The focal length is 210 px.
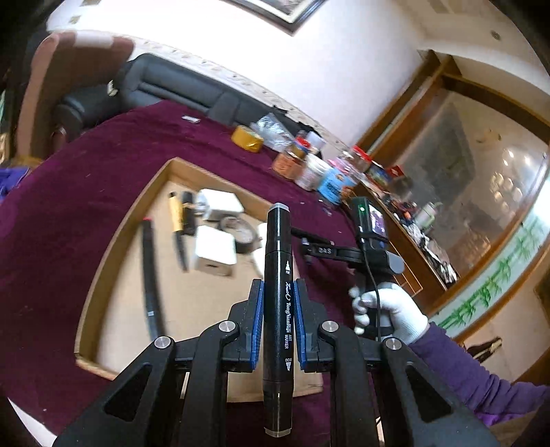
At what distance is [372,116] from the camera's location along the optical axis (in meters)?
1.732

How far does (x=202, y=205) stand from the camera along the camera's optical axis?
0.283 meters

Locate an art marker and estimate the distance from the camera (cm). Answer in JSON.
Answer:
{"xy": [277, 309], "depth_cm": 10.6}

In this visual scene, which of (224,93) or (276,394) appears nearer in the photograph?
(276,394)

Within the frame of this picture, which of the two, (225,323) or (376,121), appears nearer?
(225,323)

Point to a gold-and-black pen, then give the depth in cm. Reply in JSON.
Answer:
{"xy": [178, 224], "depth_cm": 23.8}

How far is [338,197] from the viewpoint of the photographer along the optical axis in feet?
2.226

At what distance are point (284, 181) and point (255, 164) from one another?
105 millimetres

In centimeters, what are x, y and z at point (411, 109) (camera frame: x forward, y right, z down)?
(125.4, 112.8, -100.8)

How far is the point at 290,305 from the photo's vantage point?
110mm

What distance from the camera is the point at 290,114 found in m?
1.646

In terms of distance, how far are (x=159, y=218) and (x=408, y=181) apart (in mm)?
1676

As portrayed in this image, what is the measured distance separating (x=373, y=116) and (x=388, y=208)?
1.118 m

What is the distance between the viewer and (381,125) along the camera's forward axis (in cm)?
154.6

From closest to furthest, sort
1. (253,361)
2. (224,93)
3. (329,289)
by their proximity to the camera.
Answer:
(253,361)
(329,289)
(224,93)

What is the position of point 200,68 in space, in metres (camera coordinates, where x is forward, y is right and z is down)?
(1.215, -0.590, -1.291)

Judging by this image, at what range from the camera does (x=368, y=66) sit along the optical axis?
1360 mm

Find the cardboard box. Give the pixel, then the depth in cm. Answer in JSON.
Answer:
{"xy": [113, 248], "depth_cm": 14.2}

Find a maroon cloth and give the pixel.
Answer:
[86, 165]

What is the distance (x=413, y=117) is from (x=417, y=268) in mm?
1244

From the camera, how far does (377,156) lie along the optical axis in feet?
4.982
